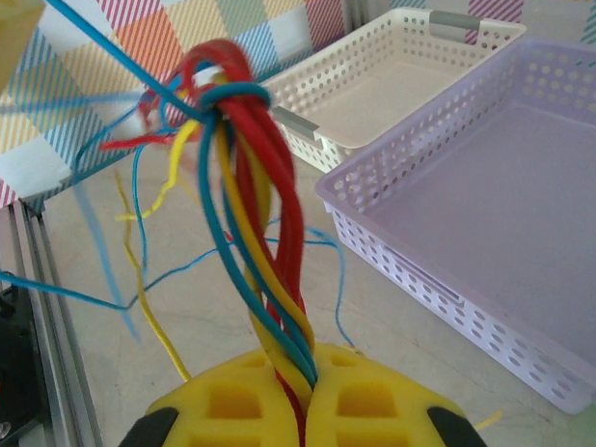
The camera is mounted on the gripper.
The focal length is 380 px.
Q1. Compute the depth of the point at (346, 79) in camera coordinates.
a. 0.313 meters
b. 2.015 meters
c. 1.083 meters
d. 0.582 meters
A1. d.

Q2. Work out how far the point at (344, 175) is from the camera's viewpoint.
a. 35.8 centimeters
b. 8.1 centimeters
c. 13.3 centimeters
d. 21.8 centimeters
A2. a.

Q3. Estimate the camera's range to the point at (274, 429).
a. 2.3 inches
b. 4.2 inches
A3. a.

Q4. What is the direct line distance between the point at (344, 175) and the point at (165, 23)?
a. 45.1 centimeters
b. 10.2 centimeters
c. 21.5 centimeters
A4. a.

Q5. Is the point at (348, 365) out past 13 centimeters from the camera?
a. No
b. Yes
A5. a.

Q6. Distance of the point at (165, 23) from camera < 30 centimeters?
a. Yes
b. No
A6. b.

